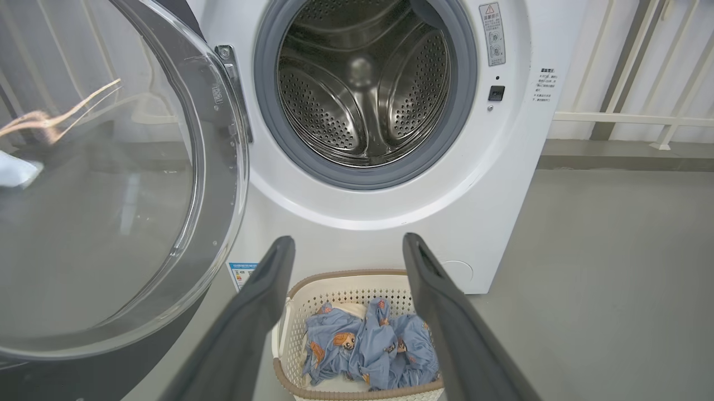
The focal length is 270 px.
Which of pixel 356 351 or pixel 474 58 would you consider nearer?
pixel 474 58

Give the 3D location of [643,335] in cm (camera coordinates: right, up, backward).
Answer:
(61.7, -29.9, -55.5)

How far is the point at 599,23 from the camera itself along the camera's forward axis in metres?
1.068

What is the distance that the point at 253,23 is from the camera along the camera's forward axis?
14.19 inches

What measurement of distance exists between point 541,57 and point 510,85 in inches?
2.01

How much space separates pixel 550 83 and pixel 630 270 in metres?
0.671

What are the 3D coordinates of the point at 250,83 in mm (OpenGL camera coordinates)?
(-151, 162, -401)

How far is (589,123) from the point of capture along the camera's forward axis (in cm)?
138.3

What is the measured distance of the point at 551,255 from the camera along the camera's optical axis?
77.0 centimetres

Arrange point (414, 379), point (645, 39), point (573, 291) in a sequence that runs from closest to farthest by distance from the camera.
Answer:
point (414, 379) < point (573, 291) < point (645, 39)

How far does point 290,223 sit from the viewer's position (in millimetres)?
512

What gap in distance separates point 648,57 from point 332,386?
1.750 metres

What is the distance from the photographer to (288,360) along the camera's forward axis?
1.399 ft

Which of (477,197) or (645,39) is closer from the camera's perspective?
(477,197)

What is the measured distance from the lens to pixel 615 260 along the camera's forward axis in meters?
0.751

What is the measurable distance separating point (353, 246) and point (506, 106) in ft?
1.179

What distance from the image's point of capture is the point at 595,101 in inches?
49.53

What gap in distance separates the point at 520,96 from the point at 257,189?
44.1 cm

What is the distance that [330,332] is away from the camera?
48.4 centimetres

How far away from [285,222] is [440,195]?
288 mm

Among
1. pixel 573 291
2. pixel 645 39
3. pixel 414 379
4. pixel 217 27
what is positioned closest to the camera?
pixel 217 27

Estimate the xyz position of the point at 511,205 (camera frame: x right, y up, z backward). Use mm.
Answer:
(288, -20, -503)

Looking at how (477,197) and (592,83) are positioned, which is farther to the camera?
(592,83)
